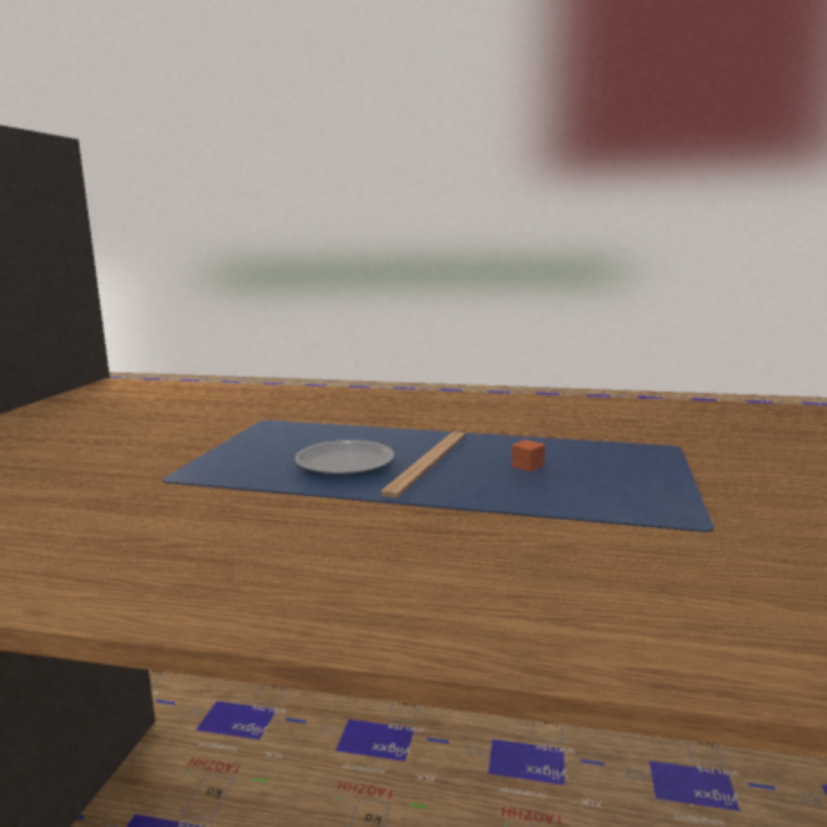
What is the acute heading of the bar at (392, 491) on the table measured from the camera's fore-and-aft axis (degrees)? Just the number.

23

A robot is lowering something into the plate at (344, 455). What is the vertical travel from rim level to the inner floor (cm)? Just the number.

1.0

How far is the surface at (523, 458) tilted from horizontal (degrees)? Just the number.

90

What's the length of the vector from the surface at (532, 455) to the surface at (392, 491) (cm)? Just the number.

20.1

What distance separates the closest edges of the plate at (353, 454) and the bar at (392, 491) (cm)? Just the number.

2.9

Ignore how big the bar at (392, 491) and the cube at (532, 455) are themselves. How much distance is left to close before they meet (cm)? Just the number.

10.1

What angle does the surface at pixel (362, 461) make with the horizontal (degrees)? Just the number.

4

